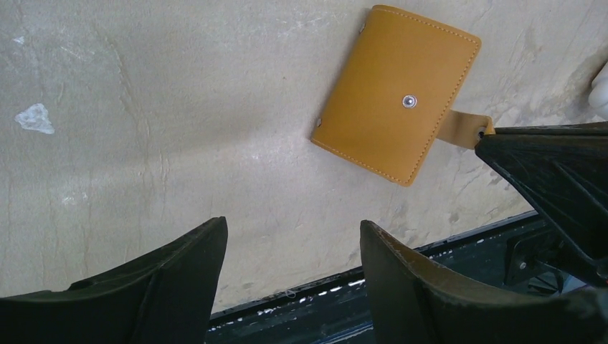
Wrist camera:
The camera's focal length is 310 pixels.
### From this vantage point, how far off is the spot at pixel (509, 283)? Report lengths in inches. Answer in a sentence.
It's 15.5 inches away.

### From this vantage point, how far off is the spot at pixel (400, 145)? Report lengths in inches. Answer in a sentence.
It's 8.2 inches away.

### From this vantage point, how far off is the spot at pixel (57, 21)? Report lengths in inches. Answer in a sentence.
It's 6.4 inches away.

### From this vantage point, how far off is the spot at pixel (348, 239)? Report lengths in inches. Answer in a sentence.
It's 11.3 inches away.

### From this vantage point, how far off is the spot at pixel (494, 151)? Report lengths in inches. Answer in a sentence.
It's 6.7 inches away.

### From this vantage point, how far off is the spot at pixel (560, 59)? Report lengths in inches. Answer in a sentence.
It's 11.8 inches away.

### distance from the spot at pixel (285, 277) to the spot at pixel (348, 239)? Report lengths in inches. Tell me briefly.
Looks like 2.6 inches.

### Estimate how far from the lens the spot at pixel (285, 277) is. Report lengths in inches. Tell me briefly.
Maybe 10.9 inches.

